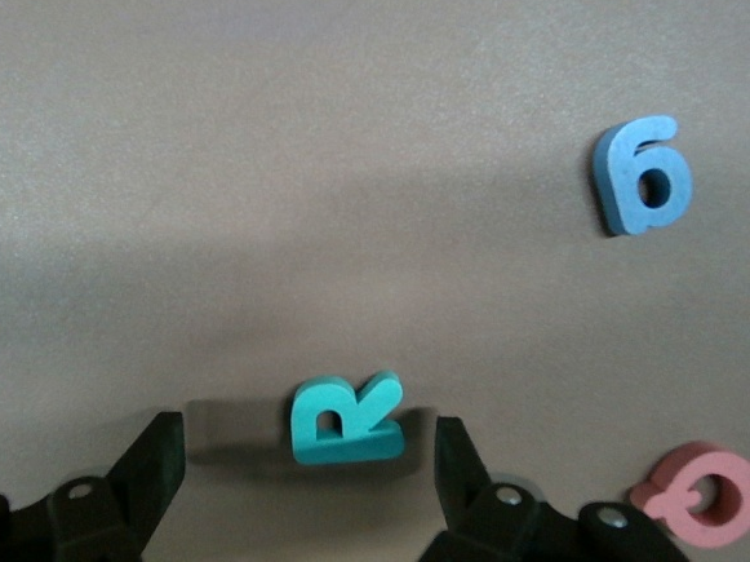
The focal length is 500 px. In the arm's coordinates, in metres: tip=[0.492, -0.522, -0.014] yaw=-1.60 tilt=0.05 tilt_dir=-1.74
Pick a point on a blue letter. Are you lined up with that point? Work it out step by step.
Blue letter: pixel (625, 167)
Spot straight below the gripper: (309, 446)
Gap right in the picture ≈ 0.094 m
Gap up in the picture ≈ 0.089 m
Picture right, in the arm's axes = (cos(yaw), sin(yaw)) = (cos(-1.60), sin(-1.60)) = (-0.029, -1.000)
Picture up, in the arm's axes = (-sin(yaw), cos(yaw)) = (1.000, -0.029)
Move = gap right × picture right + gap up × picture up = 0.094 × (-0.029, -1.000) + 0.089 × (1.000, -0.029) = (0.086, -0.097) m
Target = tip + move = (0.492, -0.522) + (0.086, -0.097) = (0.578, -0.619) m
Distance to move = √(0.086² + (-0.097)²) = 0.130 m
Lined up (within 0.02 m)? 0.130 ≥ 0.02, so no
